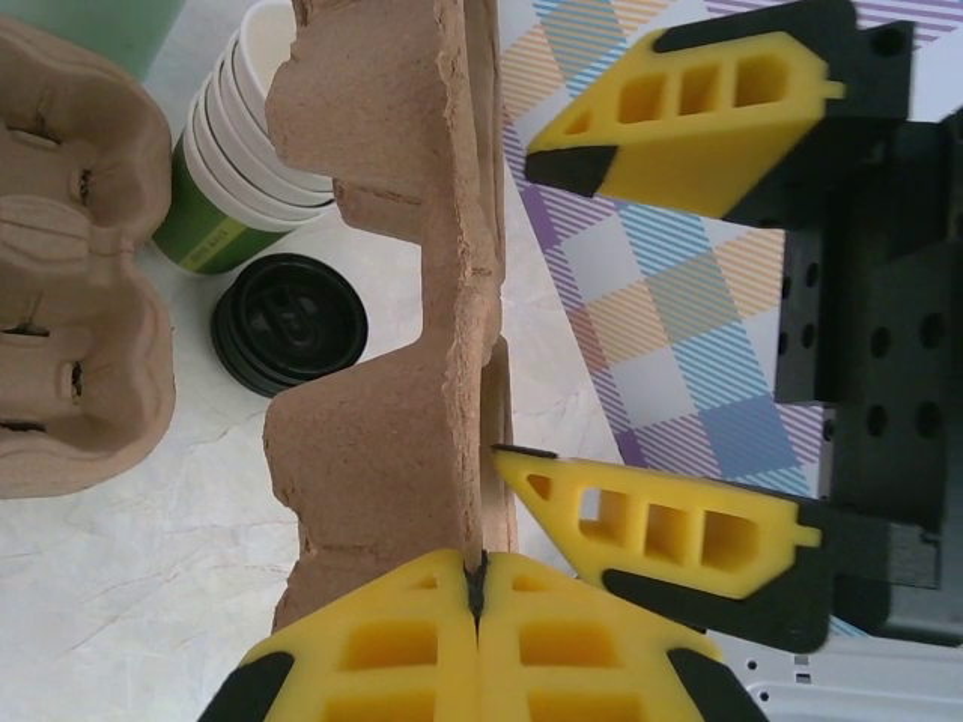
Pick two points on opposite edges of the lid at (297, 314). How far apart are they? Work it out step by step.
True size ≈ 9.6 cm
Edges: (215, 346), (356, 292)
Size in pixels = √((356 - 215)² + (346 - 292)²) = 151 px
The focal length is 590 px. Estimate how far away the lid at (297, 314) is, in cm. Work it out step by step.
Distance from the camera = focal length × true size / size in pixels = 590 × 9.6 / 151 = 37.5 cm
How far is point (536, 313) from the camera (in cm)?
66.6
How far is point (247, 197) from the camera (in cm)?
30.3
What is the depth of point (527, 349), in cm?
63.3
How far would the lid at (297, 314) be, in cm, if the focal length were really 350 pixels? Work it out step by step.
Distance from the camera = focal length × true size / size in pixels = 350 × 9.6 / 151 = 22.3 cm
